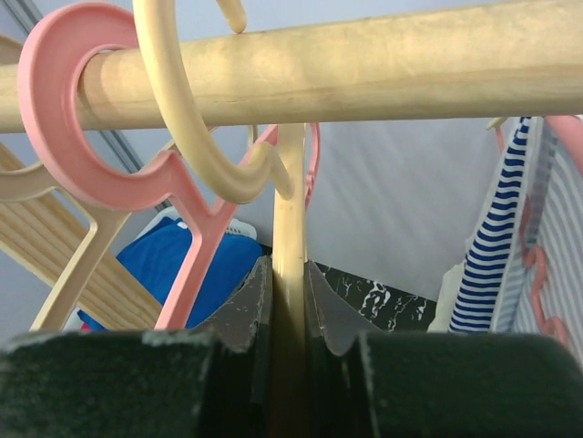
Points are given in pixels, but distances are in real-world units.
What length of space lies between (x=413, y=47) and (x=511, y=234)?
21.5cm

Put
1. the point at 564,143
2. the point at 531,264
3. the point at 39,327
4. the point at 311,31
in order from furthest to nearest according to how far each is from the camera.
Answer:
the point at 531,264, the point at 39,327, the point at 564,143, the point at 311,31

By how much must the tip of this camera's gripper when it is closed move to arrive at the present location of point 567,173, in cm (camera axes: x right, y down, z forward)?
(13.6, -4.4, 2.5)

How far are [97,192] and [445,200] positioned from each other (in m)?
0.411

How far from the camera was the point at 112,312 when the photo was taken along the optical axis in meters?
0.314

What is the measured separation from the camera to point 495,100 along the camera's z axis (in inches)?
3.50

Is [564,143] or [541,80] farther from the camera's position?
[564,143]

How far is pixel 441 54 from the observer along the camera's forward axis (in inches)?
3.40

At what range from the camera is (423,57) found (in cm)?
8.8

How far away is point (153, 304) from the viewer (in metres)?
0.359

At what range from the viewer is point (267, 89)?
105 mm

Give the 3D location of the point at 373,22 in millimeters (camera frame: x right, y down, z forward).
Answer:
(21, -53, 94)

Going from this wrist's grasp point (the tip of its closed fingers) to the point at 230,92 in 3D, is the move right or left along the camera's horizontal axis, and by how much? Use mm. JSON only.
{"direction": "left", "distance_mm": 18}

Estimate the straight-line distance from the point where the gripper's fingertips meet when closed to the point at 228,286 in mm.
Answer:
489

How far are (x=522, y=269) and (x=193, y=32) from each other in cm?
44.1

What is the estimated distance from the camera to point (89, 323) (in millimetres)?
632

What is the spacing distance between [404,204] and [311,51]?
1.377ft

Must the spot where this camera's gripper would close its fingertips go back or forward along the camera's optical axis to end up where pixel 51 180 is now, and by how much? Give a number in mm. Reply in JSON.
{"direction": "forward", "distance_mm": 42}

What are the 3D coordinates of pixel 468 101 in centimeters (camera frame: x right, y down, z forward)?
(4.5, -3.1, 9.1)

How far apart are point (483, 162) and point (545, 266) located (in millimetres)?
201

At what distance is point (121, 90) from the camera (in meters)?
0.121

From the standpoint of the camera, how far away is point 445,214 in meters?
0.466

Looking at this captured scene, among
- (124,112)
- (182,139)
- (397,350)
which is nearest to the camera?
(397,350)

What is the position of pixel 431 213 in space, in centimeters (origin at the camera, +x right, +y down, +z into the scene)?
(18.2, -1.3, 47.6)

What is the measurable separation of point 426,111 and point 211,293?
556 mm

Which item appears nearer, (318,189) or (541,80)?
(541,80)

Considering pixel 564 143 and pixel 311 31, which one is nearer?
pixel 311 31
